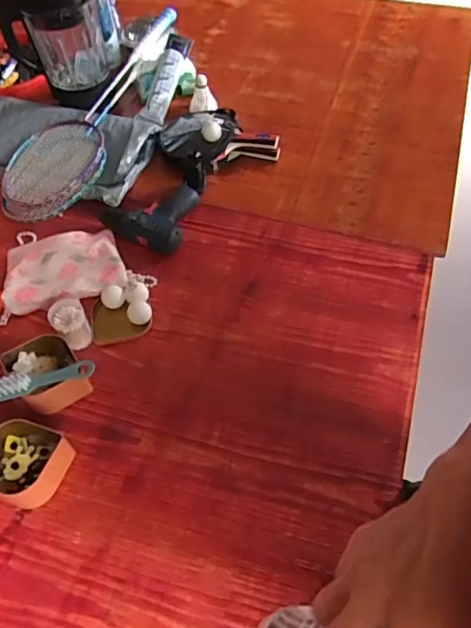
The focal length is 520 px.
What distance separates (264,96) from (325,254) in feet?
1.56

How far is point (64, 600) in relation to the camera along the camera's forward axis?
0.64 meters

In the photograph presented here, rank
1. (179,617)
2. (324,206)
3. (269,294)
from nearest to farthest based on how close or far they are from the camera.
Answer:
(179,617), (269,294), (324,206)

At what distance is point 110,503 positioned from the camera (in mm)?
703

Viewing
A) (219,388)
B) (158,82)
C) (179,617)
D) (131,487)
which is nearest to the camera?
(179,617)

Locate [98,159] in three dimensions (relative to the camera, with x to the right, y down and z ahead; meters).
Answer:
(-0.272, -0.308, 1.025)

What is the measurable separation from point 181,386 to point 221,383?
6.2 centimetres

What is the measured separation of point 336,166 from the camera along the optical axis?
106.2 cm

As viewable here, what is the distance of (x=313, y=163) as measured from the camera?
1065 millimetres

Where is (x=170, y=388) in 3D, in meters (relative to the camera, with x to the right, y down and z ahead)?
(-0.101, 0.115, 0.797)

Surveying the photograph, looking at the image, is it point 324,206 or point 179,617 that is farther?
point 324,206

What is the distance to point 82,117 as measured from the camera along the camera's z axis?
1088 mm

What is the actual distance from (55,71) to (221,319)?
70.2cm

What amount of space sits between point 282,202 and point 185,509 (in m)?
0.60

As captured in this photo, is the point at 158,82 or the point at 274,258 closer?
the point at 274,258

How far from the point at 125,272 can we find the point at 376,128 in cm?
64.6

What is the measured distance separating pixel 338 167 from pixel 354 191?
0.08 m

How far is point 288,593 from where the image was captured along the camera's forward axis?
0.64m

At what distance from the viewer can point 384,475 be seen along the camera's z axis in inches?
28.29

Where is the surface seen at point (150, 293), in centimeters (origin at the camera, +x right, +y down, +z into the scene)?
(-14.9, -3.6, 90.5)

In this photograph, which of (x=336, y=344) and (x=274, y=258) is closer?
(x=336, y=344)

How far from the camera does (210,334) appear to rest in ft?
2.79

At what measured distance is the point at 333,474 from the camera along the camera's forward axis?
720 millimetres
